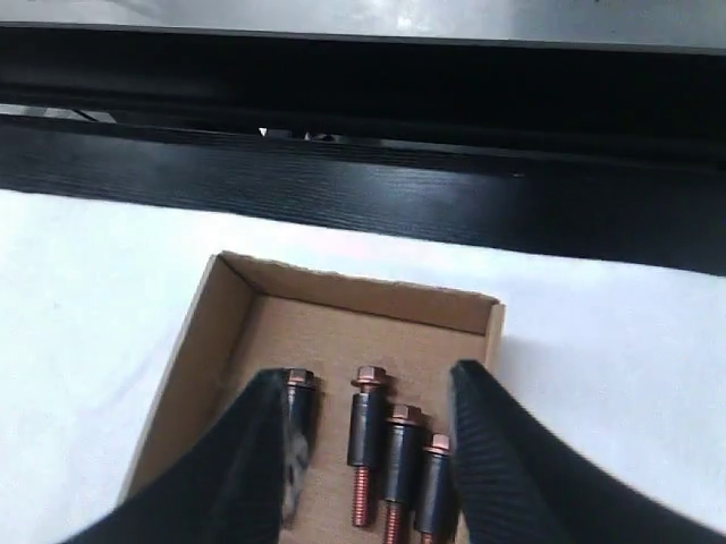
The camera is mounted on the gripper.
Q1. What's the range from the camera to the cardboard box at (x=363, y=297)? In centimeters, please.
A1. 27.5

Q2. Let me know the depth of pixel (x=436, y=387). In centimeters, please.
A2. 28.3

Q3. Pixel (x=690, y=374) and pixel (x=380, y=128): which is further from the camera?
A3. pixel (x=380, y=128)

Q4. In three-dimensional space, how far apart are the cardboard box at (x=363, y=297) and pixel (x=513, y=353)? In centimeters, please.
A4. 8.2

